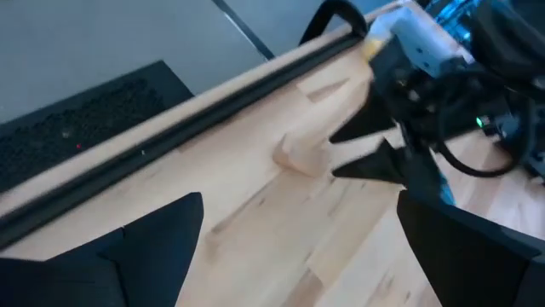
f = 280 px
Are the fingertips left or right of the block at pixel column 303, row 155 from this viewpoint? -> left
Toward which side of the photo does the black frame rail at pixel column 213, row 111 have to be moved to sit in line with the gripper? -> right
